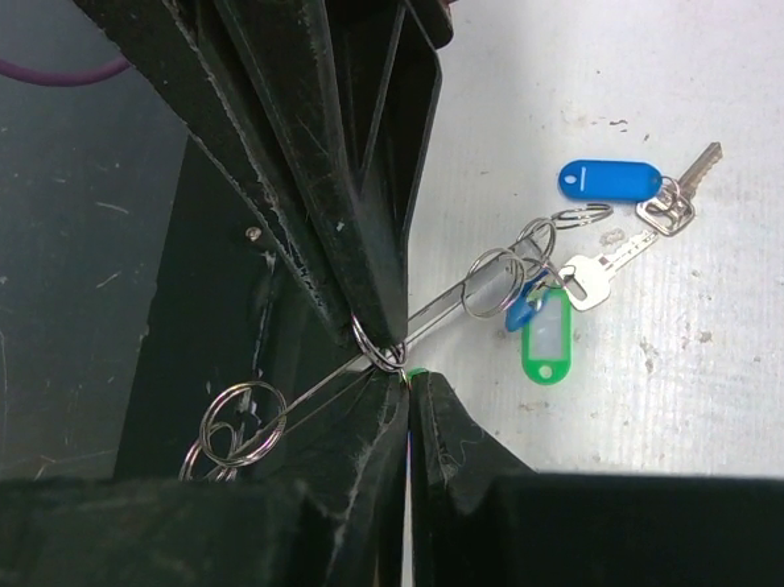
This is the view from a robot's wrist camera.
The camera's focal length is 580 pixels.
Q: Does the green tag at x=545, y=335 fall inside the right half of the frame?
A: Yes
Q: Once the picture is rotated 180 degrees, which would have the larger top-origin y pixel value, the green tag at x=545, y=335 or the blue key at x=597, y=181?
A: The blue key
Q: Moving the green tag at x=545, y=335 which way, right or left, would make it less off-centre in the picture?
A: Left
Q: In a Cartesian frame with y pointing up over the image, would subtracting the y of the green tag at x=545, y=335 from the y of the blue key at x=597, y=181 give a negative or positive number?
A: Positive
